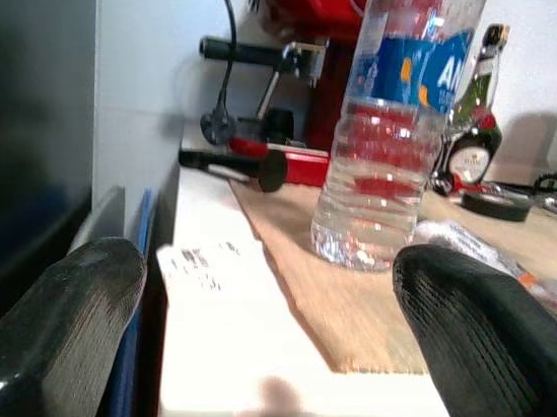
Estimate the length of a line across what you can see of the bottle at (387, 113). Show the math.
True size: about 5.9 cm
Endpoints: (343, 102), (445, 128)
Size in the image = sqrt((445 - 343)^2 + (128 - 102)^2) = 105 px
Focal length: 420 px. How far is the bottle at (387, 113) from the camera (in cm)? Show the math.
Distance = focal length * true size / size in the image = 420 * 5.9 / 105 = 23.6 cm
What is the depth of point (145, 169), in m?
0.70
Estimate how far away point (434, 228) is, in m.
0.27
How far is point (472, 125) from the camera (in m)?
0.59
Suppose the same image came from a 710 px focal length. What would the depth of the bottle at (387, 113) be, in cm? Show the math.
Distance = focal length * true size / size in the image = 710 * 5.9 / 105 = 39.9 cm
